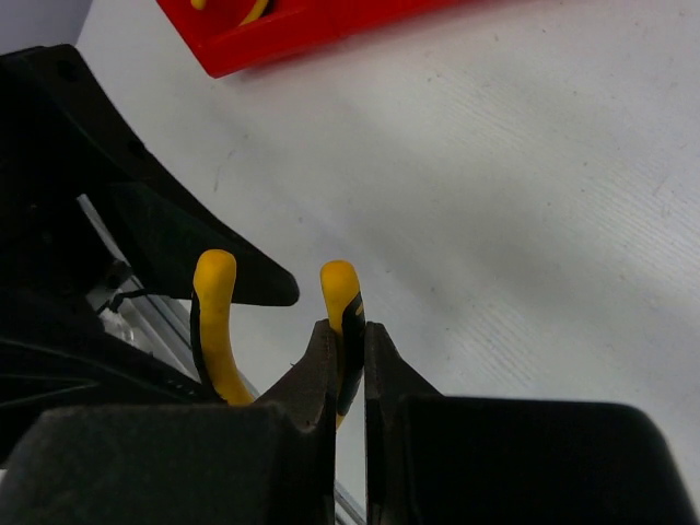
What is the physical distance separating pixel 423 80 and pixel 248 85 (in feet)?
0.512

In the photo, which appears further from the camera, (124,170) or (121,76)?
(121,76)

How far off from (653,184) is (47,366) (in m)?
0.297

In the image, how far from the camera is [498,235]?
0.933ft

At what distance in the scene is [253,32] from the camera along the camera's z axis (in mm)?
309

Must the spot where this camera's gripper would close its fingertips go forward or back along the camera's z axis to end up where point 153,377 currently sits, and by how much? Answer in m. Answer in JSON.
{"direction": "back", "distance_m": 0.032}

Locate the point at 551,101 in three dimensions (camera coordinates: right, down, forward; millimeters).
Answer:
(123, -103, 267)

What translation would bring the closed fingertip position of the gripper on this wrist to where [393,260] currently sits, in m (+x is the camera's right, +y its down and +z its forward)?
(0.030, -0.027, 0.168)

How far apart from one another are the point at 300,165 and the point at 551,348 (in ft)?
0.751

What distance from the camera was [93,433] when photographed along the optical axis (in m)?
0.033

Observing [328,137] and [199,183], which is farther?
[199,183]

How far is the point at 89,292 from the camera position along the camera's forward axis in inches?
6.69

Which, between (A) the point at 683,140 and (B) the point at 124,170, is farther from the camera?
(A) the point at 683,140

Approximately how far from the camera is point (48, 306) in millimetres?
115

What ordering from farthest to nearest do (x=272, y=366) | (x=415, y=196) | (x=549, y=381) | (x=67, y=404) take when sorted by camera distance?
(x=272, y=366) → (x=415, y=196) → (x=549, y=381) → (x=67, y=404)

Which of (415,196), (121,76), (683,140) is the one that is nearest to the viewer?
(683,140)

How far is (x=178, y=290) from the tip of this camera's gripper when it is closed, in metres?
0.080

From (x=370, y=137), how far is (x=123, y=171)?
0.204 m

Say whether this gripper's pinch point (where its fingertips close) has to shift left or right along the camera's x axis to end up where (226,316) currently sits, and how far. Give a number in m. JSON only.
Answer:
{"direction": "left", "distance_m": 0.039}

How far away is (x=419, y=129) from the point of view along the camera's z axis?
0.998ft

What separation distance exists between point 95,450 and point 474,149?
0.291 m

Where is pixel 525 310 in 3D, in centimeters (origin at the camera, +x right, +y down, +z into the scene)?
(11.0, 2.9, 27.9)

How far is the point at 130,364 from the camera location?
0.116m

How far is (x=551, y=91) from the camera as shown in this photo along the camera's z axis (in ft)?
0.876

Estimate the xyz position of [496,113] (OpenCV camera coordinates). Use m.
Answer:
(0.093, -0.100, 0.282)

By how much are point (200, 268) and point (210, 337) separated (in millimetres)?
24

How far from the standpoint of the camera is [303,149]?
0.346m
